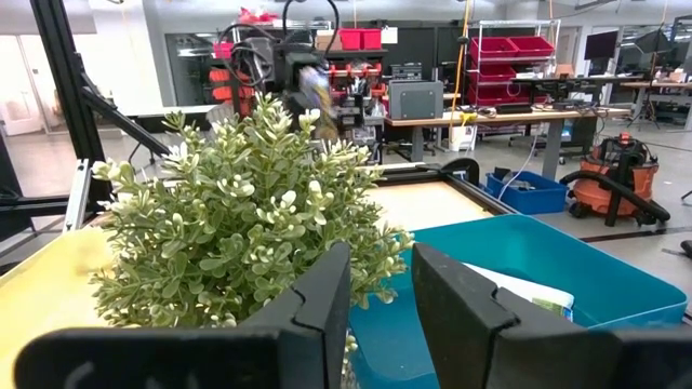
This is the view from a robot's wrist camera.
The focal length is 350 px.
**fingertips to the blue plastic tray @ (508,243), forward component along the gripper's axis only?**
I'd say 28.3 centimeters.

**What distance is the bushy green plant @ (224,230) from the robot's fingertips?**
9.3 centimeters in a straight line.

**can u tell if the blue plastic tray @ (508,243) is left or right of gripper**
right

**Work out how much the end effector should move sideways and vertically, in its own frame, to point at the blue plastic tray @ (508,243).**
Shift 18.6 centimeters to the right and 14.9 centimeters down.

